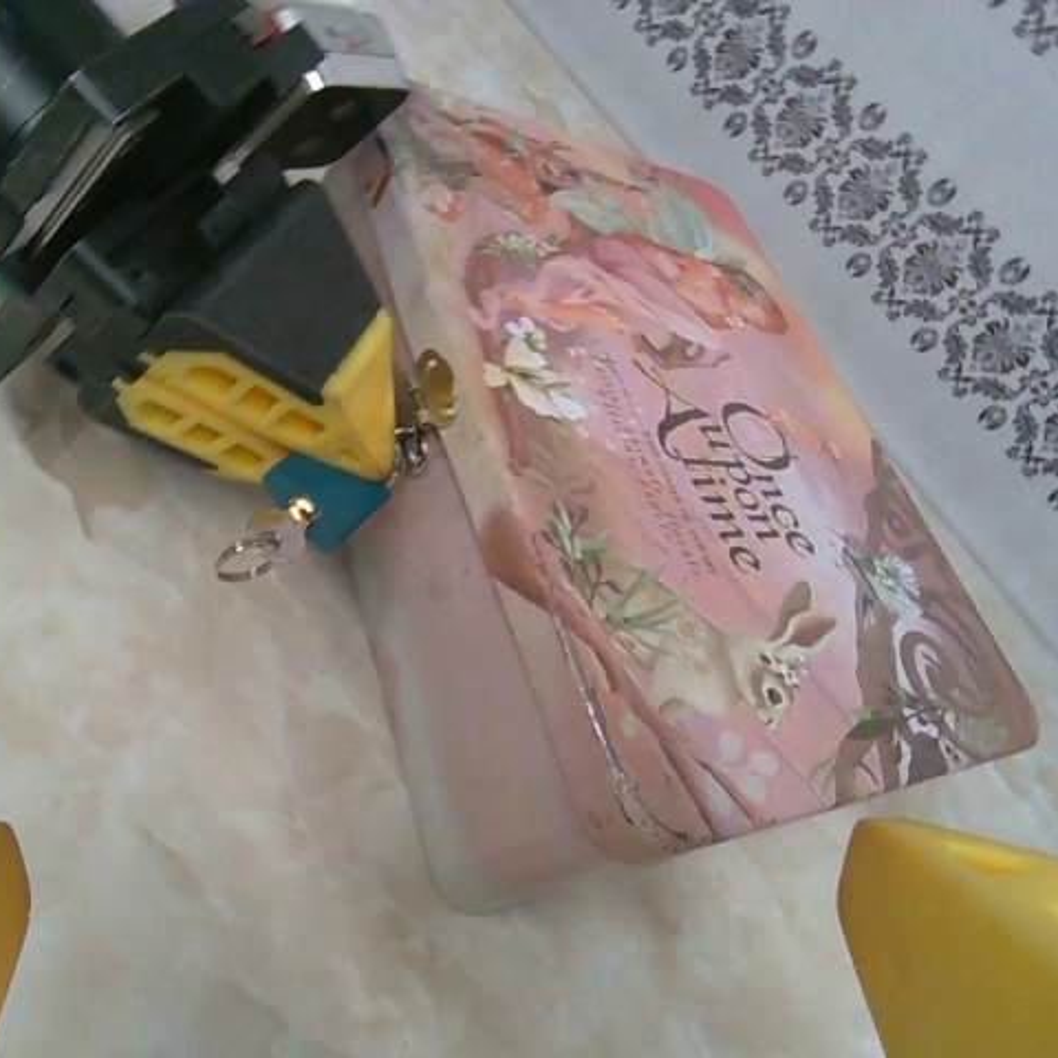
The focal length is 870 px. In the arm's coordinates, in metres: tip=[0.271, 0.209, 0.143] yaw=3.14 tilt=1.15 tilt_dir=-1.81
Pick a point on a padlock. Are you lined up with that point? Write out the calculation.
Padlock: at (325, 503)
Where the gripper would land if lowered vertically: (155, 1028)
Gap right in the image ≈ 0.011 m
Gap up in the image ≈ 0.112 m
Image right, in the arm's axes = (cos(yaw), sin(yaw)) = (cos(3.14), sin(3.14)) = (-1.000, 0.002)
Image up, in the arm's axes = (-sin(yaw), cos(yaw)) = (-0.002, -1.000)
Move = gap right · image right + gap up · image up = 0.011 · (-1.000, 0.002) + 0.112 · (-0.002, -1.000) = (-0.011, -0.112) m
Goal = tip + move = (0.271, 0.209) + (-0.011, -0.112) = (0.260, 0.097) m
Distance to move = √((-0.011)² + (-0.112)²) = 0.113 m
Lined up (within 0.02 m)? 0.113 ≥ 0.02, so no
